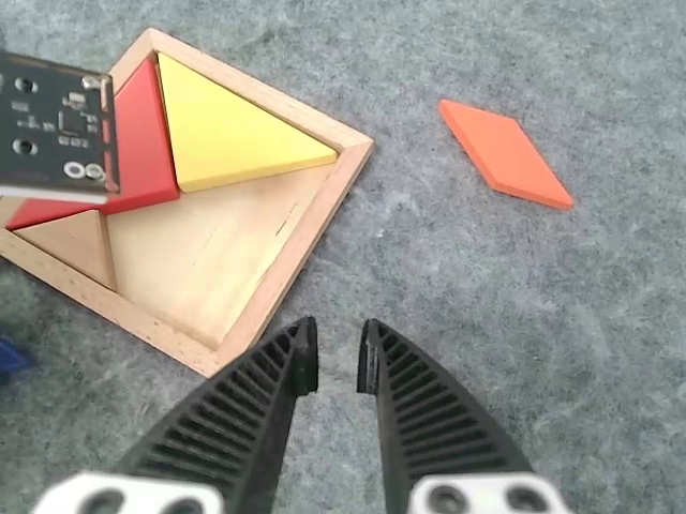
So how far away from us is pixel (336, 338) in this picture?
Answer: 19.9 centimeters
Pixel (32, 360) is it farther from camera than pixel (245, 408)? Reply YES or NO.
Answer: YES
Which object, pixel (532, 25) or pixel (521, 331), has more distance to the camera?
Answer: pixel (532, 25)
Depth reading at pixel (81, 444)?
Answer: 18.5 centimeters
What's the camera depth reading for pixel (477, 77)?
Answer: 24.1 centimeters
Determine the distance from pixel (477, 77) to pixel (81, 444).
Answer: 23.7 centimeters
